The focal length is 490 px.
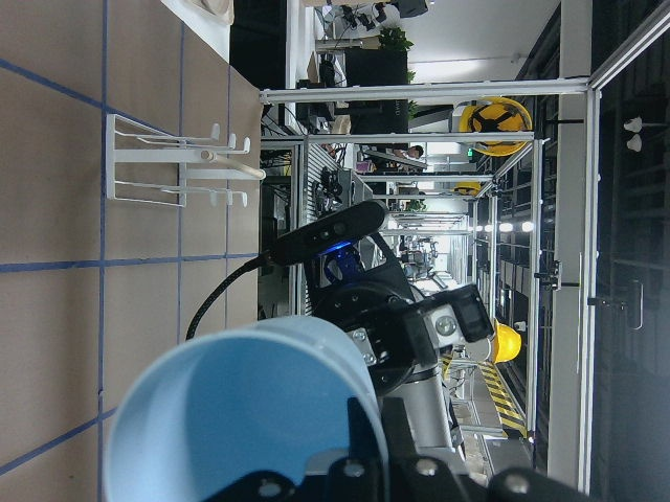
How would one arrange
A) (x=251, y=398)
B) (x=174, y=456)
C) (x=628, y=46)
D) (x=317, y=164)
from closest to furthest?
(x=174, y=456) < (x=251, y=398) < (x=628, y=46) < (x=317, y=164)

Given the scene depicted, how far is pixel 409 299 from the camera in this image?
310 millimetres

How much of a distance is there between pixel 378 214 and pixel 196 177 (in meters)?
0.724

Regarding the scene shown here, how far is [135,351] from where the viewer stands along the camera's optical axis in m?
0.838

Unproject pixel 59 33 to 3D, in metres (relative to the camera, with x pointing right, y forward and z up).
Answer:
(-0.371, 0.642, 0.291)

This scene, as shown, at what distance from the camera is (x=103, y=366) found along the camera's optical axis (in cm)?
75.3

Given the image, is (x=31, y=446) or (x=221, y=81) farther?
(x=221, y=81)

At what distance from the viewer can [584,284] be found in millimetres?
1392

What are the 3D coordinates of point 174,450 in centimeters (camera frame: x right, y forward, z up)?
(-6.0, 17.7, -7.2)

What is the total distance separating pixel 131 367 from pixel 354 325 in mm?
671

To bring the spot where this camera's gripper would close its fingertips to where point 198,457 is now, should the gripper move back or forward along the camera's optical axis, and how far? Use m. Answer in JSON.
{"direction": "forward", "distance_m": 0.024}

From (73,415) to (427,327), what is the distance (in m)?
0.644

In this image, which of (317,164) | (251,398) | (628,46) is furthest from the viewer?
(317,164)

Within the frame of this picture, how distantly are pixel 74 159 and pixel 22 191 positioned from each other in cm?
10.6

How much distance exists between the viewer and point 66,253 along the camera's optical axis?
2.196ft

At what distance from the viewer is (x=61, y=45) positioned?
64.7cm

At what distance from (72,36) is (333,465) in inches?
29.42

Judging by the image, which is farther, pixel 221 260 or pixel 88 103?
pixel 221 260

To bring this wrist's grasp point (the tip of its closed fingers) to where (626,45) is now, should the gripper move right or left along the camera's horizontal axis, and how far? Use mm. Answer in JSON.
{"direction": "right", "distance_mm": 621}

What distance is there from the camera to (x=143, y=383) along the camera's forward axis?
0.531ft

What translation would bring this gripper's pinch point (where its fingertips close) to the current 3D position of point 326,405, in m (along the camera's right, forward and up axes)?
(-0.018, 0.048, -0.008)

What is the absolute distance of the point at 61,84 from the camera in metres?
0.649

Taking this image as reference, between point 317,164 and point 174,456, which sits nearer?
point 174,456

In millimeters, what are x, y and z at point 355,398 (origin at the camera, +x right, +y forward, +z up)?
(6, 155, -47)

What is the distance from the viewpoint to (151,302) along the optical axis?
0.882m

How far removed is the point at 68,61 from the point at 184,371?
2.127 ft

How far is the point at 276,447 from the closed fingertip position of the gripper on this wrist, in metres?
0.062
